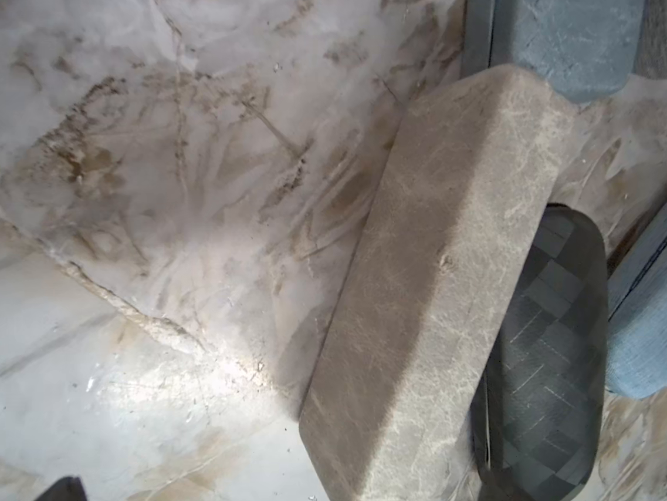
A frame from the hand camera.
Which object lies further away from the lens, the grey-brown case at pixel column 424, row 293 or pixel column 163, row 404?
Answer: My answer is pixel column 163, row 404.
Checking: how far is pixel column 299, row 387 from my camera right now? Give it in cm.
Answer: The depth is 19.4 cm.
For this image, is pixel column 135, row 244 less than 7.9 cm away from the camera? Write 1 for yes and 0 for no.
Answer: 0
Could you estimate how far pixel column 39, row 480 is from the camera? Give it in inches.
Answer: It's about 6.0 in away.
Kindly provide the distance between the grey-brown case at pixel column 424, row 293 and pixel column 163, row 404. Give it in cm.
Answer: About 12.3 cm apart.
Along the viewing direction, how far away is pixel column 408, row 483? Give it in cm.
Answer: 14.5 cm from the camera.
